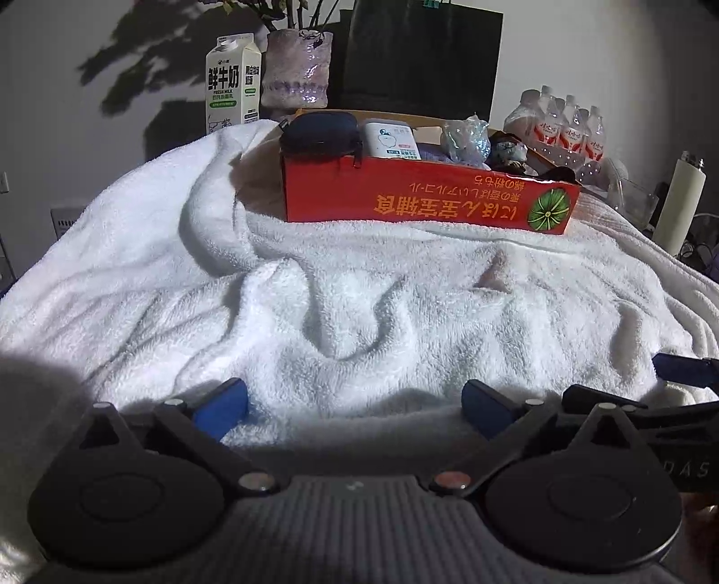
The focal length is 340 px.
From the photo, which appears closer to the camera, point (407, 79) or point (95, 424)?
point (95, 424)

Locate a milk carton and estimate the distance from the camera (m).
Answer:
[233,86], 0.424 m

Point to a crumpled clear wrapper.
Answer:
(465, 137)

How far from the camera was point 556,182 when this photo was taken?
297mm

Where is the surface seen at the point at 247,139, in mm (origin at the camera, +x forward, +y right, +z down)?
(361, -132, -196)

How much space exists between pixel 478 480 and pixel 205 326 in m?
0.144

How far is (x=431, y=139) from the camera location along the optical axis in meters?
0.417

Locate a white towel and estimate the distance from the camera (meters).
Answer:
[360, 292], 0.192 meters

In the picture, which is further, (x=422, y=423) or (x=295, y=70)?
(x=295, y=70)

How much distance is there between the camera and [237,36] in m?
0.397

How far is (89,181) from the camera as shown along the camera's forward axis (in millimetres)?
700

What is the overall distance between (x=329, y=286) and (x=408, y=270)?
9.0 centimetres

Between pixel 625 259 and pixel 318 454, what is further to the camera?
pixel 625 259

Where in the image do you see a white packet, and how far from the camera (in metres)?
[389, 139], 0.318 metres

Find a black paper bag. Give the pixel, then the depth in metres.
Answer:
(423, 59), 0.435 metres

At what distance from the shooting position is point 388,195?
11.83 inches

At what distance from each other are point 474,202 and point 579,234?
0.533 ft

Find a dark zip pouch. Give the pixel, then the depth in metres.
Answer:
(319, 133), 0.258 metres

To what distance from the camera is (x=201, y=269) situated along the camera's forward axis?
233mm

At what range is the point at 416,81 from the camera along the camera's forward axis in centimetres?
45.7

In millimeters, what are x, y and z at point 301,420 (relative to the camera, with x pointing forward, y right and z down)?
(141, -24, 53)

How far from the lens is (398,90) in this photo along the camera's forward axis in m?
0.469

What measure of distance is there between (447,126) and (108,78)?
0.837 metres
